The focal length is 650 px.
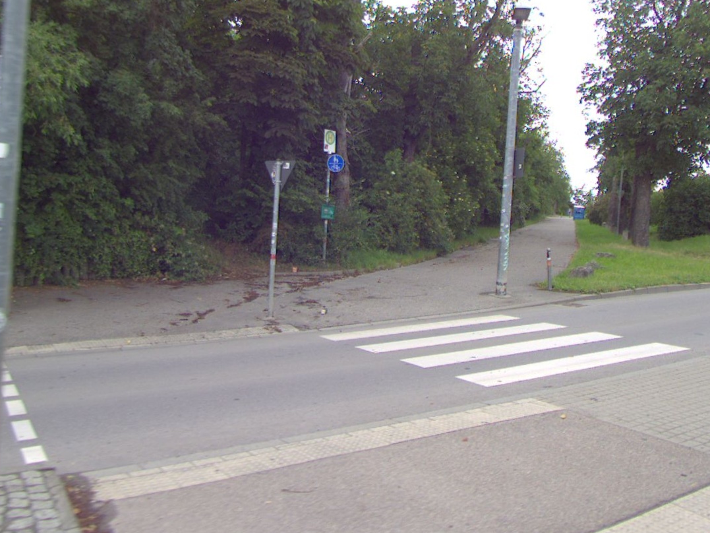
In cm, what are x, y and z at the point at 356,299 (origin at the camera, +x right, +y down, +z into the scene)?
(1, 58, 1192)

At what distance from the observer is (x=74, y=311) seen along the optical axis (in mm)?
9491

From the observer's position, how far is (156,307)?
33.2 ft

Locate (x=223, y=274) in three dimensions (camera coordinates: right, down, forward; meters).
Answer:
(-2.83, 0.15, 13.74)

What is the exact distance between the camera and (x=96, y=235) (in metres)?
12.3

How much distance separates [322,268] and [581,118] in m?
21.5

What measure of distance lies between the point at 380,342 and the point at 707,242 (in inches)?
999

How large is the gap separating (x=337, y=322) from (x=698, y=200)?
33050 millimetres

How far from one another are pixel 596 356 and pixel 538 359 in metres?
0.76

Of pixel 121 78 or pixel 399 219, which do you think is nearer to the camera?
pixel 121 78

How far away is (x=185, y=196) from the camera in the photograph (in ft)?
57.5

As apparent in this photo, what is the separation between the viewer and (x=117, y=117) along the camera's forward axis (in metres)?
12.3

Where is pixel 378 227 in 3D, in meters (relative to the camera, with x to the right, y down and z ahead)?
(0.70, -1.15, 20.07)

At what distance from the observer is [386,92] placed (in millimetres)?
21606

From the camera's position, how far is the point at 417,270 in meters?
16.5

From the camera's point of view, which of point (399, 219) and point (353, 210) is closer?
point (353, 210)

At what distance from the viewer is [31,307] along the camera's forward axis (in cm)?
945

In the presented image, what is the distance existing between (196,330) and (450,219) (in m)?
19.0

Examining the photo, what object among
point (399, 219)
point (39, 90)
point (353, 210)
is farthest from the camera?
point (399, 219)

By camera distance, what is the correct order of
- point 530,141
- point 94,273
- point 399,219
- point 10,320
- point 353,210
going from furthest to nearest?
1. point 530,141
2. point 399,219
3. point 353,210
4. point 94,273
5. point 10,320

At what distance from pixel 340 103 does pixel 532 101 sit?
37536mm

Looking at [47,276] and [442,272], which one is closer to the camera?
[47,276]

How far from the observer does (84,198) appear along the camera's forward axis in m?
12.3
